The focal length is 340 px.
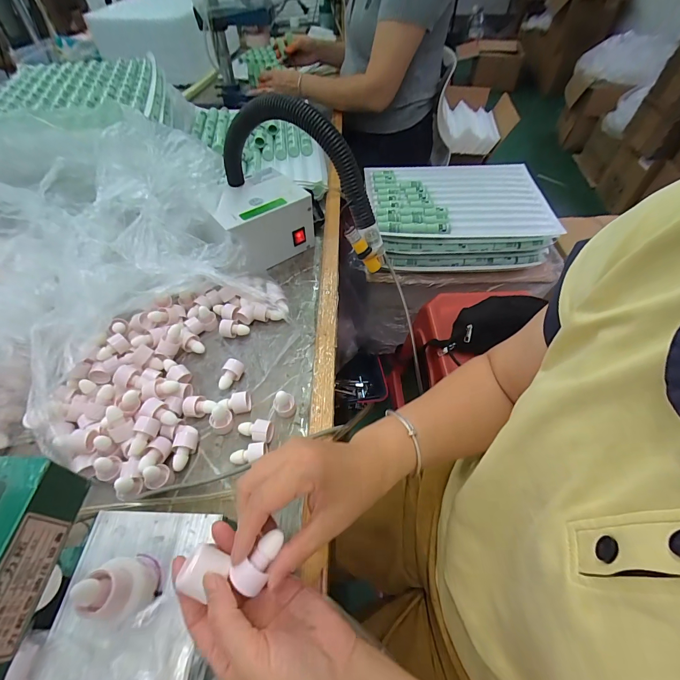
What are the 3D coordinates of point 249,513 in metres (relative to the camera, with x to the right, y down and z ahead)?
(-0.062, 0.120, 0.237)

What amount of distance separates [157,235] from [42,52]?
1.078 m

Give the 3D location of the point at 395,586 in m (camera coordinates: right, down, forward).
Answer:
(0.073, 0.321, 0.447)

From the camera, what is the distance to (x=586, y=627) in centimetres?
17.0

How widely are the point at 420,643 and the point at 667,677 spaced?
0.340 meters

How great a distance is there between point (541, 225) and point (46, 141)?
39.18 inches

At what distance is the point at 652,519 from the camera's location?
0.157m

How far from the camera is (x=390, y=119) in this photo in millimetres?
1024

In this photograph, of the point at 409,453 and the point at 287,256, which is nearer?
the point at 409,453

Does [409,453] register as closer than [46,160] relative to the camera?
Yes

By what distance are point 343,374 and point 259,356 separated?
0.744 meters

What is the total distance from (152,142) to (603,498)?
65.7cm

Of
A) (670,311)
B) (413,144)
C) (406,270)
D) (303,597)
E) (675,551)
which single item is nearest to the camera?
(675,551)

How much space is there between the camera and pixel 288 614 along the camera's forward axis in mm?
247

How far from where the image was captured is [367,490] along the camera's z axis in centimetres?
26.5

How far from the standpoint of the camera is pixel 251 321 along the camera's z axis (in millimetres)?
526

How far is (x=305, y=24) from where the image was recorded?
1.576 m

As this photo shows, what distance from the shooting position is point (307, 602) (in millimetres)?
247

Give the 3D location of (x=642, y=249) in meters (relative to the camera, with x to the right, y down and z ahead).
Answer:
(0.166, -0.050, 0.188)

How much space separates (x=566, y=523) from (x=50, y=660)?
0.376m

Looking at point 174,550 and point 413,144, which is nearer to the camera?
point 174,550

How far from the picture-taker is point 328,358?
46.4cm

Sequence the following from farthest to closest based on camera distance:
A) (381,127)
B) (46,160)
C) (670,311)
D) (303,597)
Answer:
(381,127) > (46,160) > (303,597) > (670,311)
